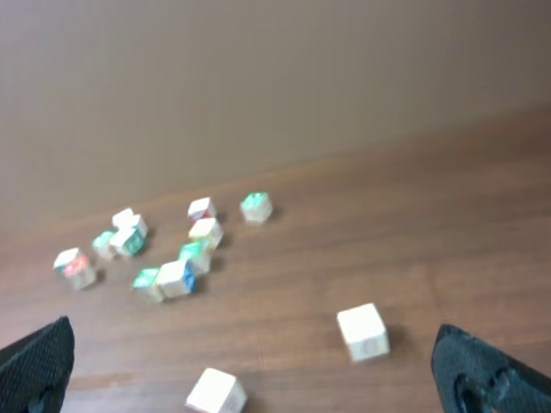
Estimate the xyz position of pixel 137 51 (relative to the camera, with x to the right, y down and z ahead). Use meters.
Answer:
(-0.209, -0.235, 0.548)

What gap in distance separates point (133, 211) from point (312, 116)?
36.1 cm

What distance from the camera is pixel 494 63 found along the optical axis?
546 mm

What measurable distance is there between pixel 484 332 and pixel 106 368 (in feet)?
1.153

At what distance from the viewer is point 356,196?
0.505m

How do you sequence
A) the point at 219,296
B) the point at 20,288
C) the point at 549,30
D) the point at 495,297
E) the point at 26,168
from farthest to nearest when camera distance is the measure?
the point at 26,168
the point at 20,288
the point at 549,30
the point at 219,296
the point at 495,297

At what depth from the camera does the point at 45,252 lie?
2.084ft

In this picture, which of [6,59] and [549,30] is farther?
[6,59]

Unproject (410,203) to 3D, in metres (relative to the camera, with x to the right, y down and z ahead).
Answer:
(0.162, -0.003, 0.460)

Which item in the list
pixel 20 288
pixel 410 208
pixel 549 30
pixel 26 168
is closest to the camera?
pixel 410 208

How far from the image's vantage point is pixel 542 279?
1.062 ft

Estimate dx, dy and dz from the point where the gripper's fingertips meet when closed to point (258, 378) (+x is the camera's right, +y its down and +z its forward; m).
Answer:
(-0.009, 0.112, 0.222)

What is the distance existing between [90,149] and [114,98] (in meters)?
0.114

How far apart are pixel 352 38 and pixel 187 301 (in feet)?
1.378

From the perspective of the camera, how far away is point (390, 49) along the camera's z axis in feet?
1.769

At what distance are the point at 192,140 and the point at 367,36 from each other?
31.5 cm

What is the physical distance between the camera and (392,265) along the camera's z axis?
383 mm

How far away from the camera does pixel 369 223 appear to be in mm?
450

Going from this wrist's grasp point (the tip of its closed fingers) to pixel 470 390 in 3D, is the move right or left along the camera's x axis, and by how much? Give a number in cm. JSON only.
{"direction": "right", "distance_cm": 4.8}

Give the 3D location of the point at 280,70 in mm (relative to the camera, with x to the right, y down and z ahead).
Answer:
(7, -204, 559)

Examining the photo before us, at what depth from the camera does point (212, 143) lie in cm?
62.7

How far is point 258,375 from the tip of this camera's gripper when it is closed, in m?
0.250

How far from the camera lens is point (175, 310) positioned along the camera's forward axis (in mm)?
416

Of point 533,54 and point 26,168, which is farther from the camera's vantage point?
point 26,168

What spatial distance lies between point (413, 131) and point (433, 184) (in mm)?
155

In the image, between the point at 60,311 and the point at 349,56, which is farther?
the point at 349,56

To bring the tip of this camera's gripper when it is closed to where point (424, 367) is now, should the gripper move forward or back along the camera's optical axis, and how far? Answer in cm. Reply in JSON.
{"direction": "forward", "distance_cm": 19.2}
